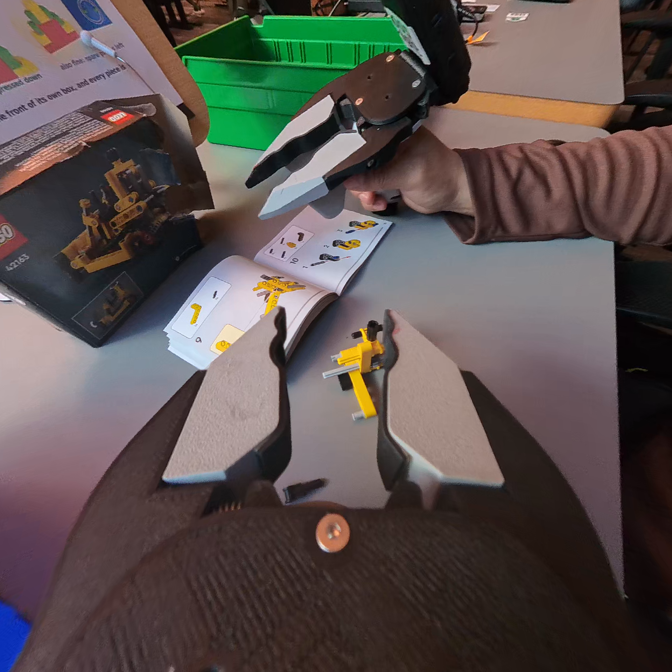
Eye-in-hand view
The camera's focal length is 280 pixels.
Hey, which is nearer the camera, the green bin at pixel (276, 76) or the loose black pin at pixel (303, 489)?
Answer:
The loose black pin is the nearer one.
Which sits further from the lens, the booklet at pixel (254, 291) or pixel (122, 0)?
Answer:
Pixel (122, 0), by depth.
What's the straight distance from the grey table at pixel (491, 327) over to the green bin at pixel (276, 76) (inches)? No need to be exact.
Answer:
Around 14 inches, point to point.
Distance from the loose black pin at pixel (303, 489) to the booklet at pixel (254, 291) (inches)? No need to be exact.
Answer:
Best guess: 6 inches.
